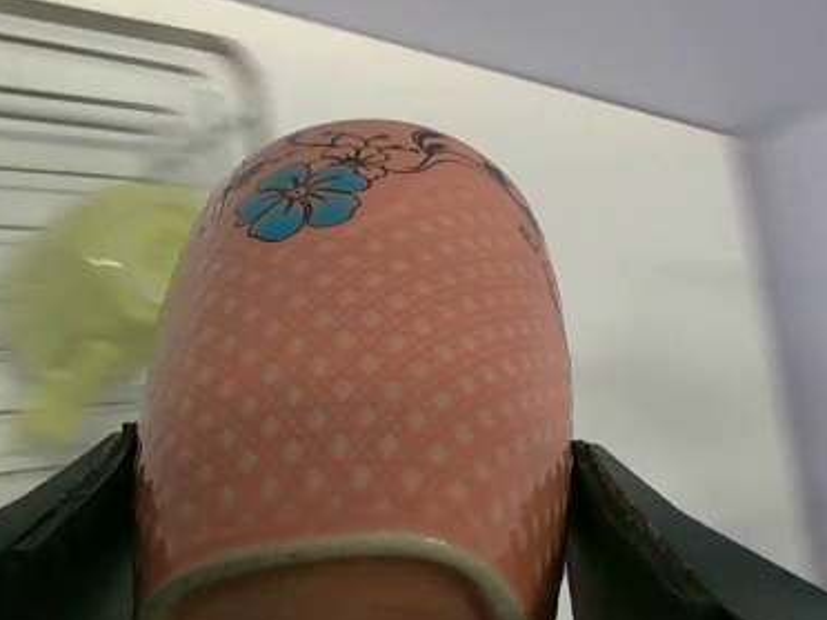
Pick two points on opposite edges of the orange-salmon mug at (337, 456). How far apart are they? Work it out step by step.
Actual size ~ 6.2 cm
Edge pixels: (141, 447), (568, 467)
Size in pixels = sqrt((568 - 141)**2 + (467 - 447)**2) = 427 px
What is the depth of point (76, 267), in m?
0.334
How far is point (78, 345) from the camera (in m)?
0.354
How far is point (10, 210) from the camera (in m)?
0.449
